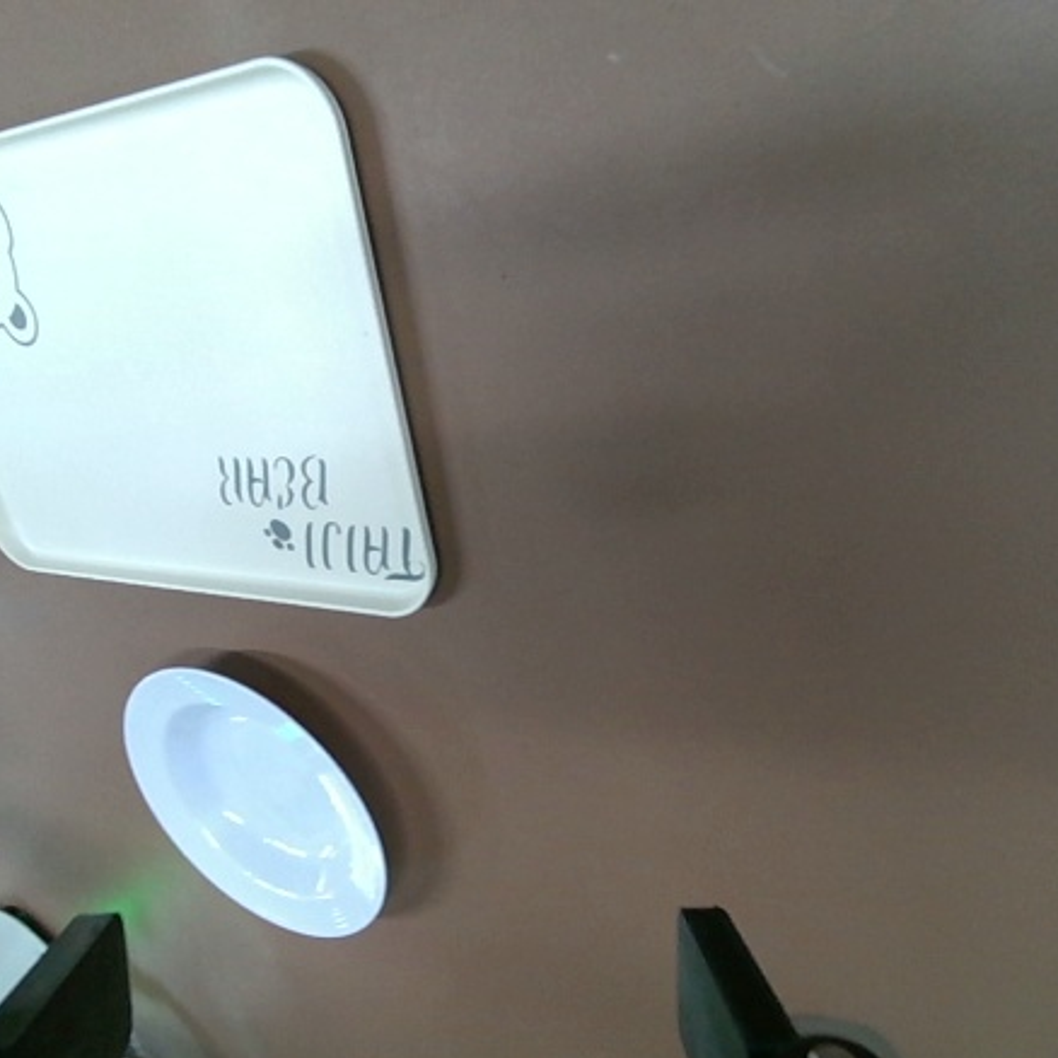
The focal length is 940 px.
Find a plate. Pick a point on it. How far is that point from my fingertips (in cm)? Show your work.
Where the fingertips would meet: pixel (405, 924), depth ≈ 16.4 cm
Plate: pixel (257, 803), depth ≈ 65.8 cm
Forward = object depth - fingertip depth = 65.8 - 16.4 = 49.4 cm
Right of the fingertips ≈ -13.7 cm
Down from the fingertips ≈ 9.5 cm
Distance = √(forward² + right² + down²) = √(49.4² + (-13.7)² + 9.5²) = 52.1 cm
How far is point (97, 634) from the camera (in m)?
0.681
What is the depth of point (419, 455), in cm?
45.4
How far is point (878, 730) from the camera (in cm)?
39.7
